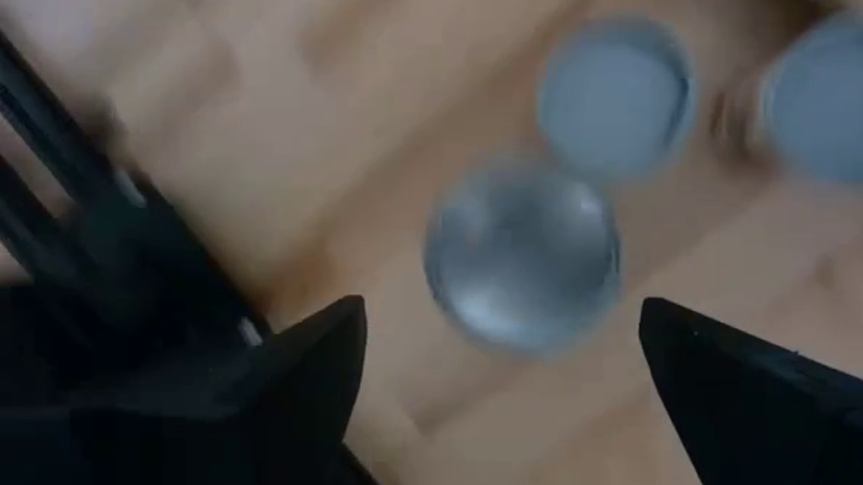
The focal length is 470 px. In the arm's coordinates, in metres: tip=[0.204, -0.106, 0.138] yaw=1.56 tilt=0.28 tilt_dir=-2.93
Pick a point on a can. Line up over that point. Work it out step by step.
Can: pixel (519, 259)
Where the gripper would land: (508, 285)
Gap right in the picture ~ 0.004 m
Gap up in the picture ~ 0.009 m
Picture right, in the arm's axes = (cos(yaw), sin(yaw)) = (cos(1.56), sin(1.56)) = (0.011, 1.000)
Picture up, in the arm's axes = (-sin(yaw), cos(yaw)) = (-1.000, 0.011)
Move = gap right * picture right + gap up * picture up = 0.004 * (0.011, 1.000) + 0.009 * (-1.000, 0.011) = (-0.009, 0.004) m
New position = tip + move = (0.204, -0.106) + (-0.009, 0.004) = (0.195, -0.102) m
Distance to move = sqrt((-0.009)**2 + 0.004**2) = 0.010 m
Lined up before moving (within 0.02 m)? 0.010 < 0.02, so yes
